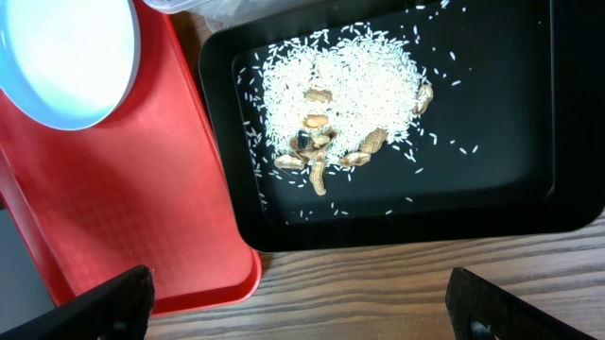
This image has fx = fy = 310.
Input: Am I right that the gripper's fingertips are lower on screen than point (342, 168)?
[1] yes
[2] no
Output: [1] yes
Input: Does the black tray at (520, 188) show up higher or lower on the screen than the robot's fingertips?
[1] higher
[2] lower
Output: [1] higher
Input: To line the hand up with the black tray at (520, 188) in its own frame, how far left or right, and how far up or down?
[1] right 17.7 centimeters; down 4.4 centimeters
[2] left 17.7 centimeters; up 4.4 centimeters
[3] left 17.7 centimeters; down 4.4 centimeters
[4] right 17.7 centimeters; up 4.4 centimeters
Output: [1] right 17.7 centimeters; down 4.4 centimeters
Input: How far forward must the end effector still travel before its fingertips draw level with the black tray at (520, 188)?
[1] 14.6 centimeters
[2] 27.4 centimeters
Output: [1] 14.6 centimeters
